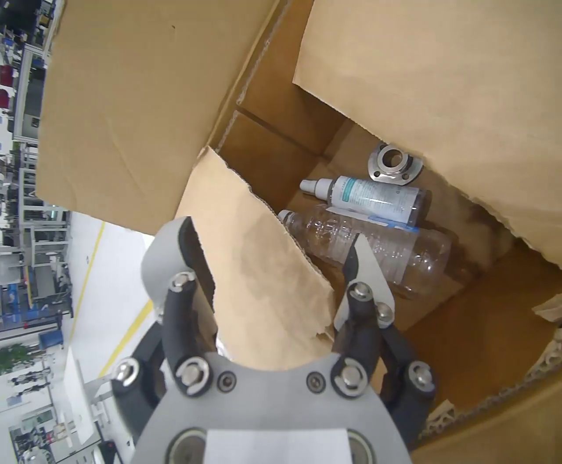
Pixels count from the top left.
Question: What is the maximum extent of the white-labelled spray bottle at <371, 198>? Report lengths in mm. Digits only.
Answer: 149

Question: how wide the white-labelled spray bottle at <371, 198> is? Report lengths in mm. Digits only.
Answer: 37

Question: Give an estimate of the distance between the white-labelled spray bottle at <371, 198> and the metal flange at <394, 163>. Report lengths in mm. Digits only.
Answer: 57

